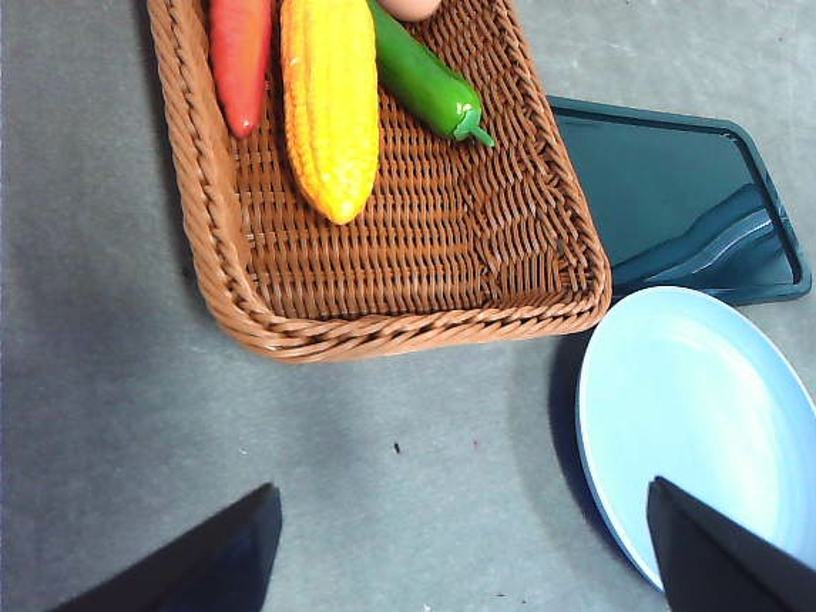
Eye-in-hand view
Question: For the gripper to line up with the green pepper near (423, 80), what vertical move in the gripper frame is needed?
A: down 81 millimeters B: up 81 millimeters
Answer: B

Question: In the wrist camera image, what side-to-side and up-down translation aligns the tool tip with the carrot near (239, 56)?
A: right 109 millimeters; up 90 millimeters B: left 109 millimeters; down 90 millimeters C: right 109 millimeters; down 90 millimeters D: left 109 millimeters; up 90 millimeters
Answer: D

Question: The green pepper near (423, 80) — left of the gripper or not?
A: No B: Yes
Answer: B

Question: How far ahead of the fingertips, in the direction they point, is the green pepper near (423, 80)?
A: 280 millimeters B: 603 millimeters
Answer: A

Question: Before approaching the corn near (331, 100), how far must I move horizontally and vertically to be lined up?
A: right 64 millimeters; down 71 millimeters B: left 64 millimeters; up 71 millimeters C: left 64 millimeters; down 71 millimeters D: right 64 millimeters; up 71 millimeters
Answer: B

